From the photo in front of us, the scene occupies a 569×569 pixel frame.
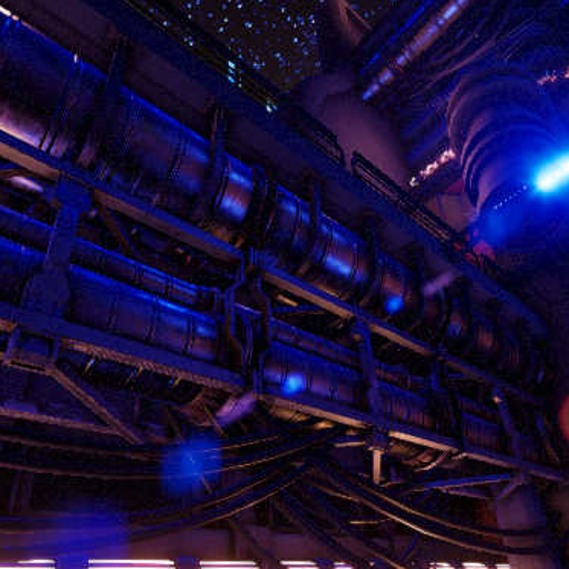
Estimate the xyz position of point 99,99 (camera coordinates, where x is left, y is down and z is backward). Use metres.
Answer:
(2.24, -2.26, -6.81)

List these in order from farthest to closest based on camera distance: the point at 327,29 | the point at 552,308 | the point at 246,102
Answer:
the point at 327,29 → the point at 552,308 → the point at 246,102

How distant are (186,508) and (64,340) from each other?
2.34 m

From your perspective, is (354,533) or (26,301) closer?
(26,301)

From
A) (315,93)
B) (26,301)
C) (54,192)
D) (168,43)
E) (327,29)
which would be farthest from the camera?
(327,29)

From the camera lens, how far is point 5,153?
6143 millimetres

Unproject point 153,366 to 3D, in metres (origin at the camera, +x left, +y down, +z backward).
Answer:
(1.45, 0.96, -5.72)

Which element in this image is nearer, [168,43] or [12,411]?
[12,411]

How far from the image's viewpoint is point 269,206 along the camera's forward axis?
26.6 ft

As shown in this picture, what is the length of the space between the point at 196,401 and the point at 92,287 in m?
1.95

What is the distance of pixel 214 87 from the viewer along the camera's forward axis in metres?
8.15

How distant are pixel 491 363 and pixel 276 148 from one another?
7.57 metres

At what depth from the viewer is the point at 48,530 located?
478 cm

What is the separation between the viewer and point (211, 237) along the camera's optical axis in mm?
7437

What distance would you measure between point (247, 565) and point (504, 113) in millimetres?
14029

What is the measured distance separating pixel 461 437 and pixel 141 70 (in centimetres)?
820

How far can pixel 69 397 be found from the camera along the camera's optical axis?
9.22 meters

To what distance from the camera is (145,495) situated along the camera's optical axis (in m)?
9.74

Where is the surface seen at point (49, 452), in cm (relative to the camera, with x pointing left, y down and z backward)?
(416, 307, -917)

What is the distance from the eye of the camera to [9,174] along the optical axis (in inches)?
264

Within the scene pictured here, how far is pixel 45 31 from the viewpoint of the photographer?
742 cm

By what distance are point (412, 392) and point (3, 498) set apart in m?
7.38

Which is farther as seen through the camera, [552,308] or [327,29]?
[327,29]
